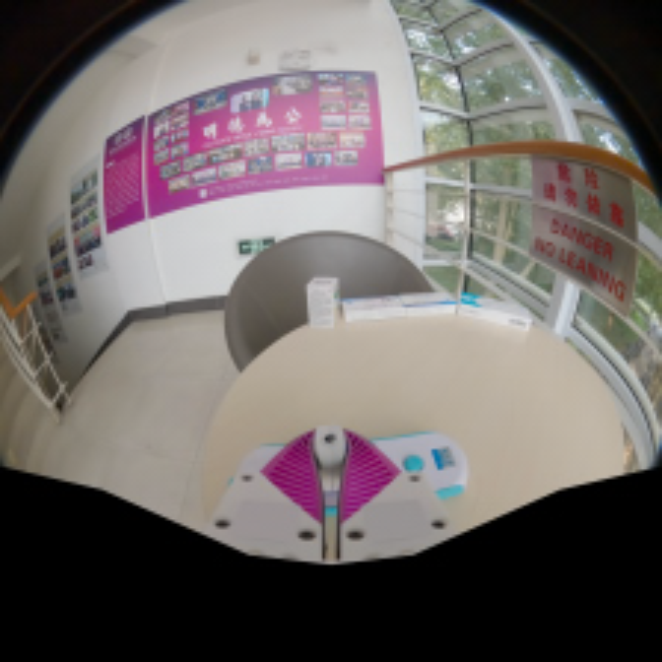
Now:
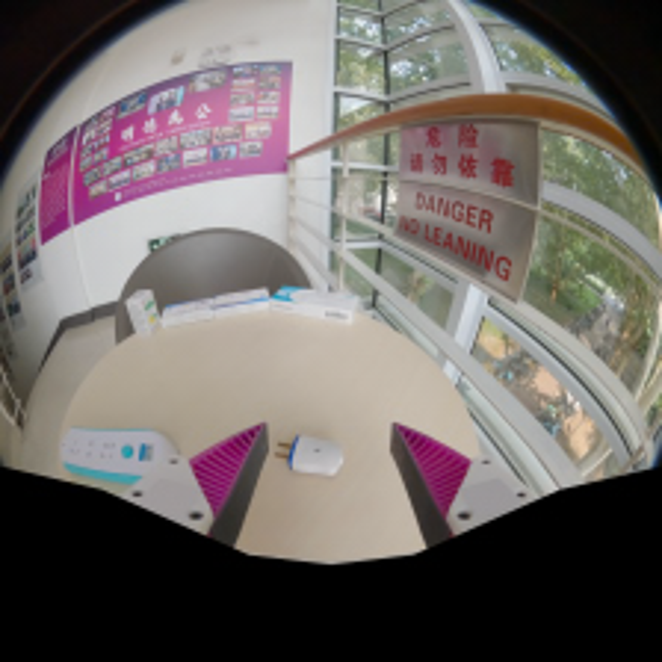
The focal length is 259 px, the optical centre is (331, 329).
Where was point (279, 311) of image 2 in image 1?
[469, 316]
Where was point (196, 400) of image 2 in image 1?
[440, 396]
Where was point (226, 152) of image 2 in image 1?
[321, 158]
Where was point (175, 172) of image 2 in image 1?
[268, 175]
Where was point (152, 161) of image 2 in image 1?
[241, 160]
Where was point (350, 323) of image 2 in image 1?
[527, 331]
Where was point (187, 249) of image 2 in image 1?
[308, 249]
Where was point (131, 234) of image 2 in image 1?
[219, 233]
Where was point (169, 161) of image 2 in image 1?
[261, 162]
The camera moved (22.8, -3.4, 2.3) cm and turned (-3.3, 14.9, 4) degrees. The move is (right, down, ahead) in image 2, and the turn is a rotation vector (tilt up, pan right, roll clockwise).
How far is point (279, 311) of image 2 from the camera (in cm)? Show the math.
In image 1: (469, 316)
Lens distortion: too large to triangulate
Depth by eye ≈ 47.3 cm
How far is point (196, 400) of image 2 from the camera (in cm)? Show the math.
In image 1: (440, 396)
Lens distortion: too large to triangulate
Depth by eye ≈ 28.7 cm
